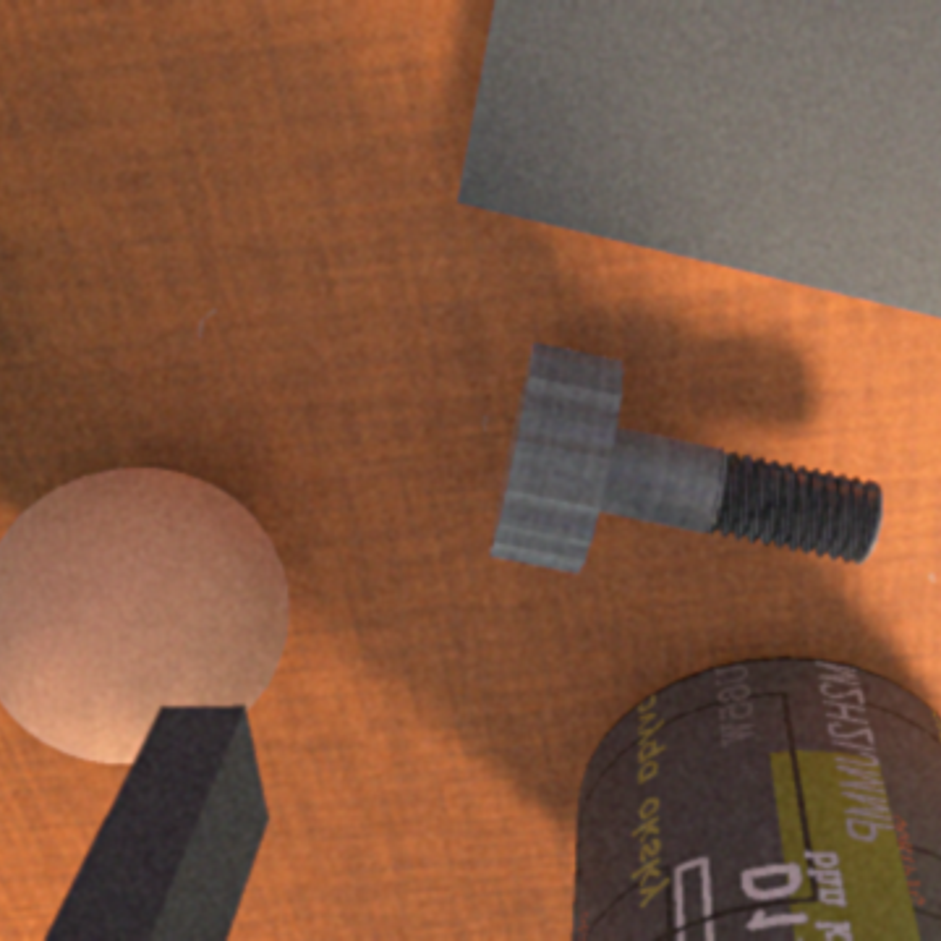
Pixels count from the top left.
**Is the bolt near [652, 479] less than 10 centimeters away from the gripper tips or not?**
yes

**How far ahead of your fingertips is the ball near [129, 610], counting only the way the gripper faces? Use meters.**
Around 0.038 meters forward.

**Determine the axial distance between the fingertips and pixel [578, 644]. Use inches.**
Pixel [578, 644] is 2.9 inches ahead.

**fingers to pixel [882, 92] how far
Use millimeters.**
Around 82 millimeters, I'd say.

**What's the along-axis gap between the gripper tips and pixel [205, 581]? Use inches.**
Pixel [205, 581] is 1.7 inches ahead.

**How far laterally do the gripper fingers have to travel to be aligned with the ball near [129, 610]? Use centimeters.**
Just about 7.3 centimeters to the left.

